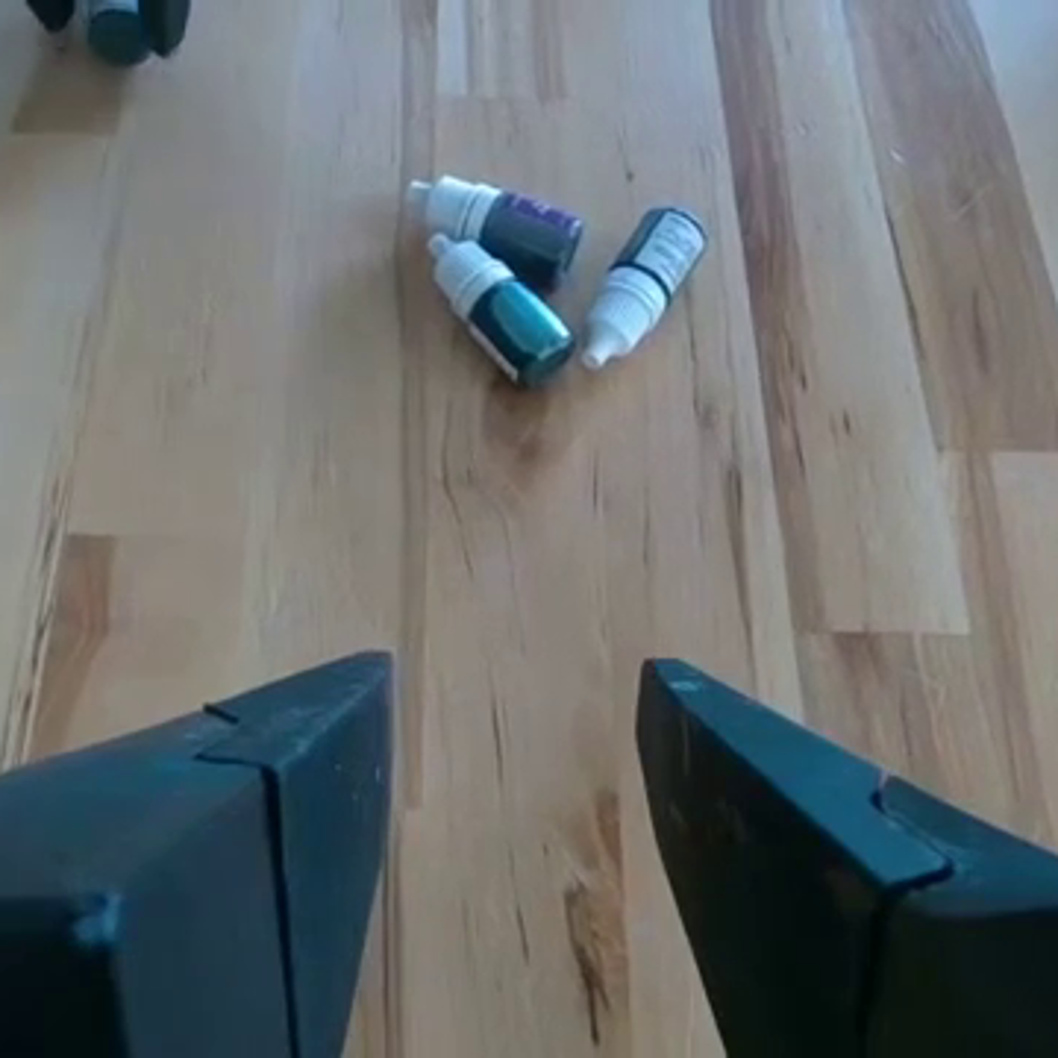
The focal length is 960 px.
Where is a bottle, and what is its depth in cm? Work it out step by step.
Pixel: (665, 248)
Endpoints: (586, 366), (686, 216)
Apparent span = √((686 - 586)² + (366 - 216)²) = 180 px
True span ≈ 4.9 cm
Depth = focal length × true span / apparent span = 960 × 4.9 / 180 = 26.1 cm
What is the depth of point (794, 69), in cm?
29.8
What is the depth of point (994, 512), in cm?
24.2
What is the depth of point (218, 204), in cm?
27.1
